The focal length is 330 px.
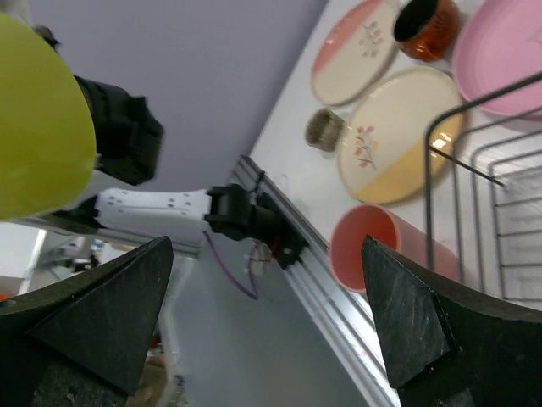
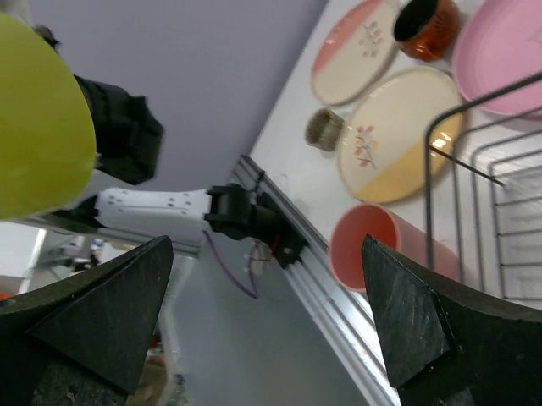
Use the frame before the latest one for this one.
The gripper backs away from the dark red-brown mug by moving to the left.
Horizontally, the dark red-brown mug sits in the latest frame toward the right.
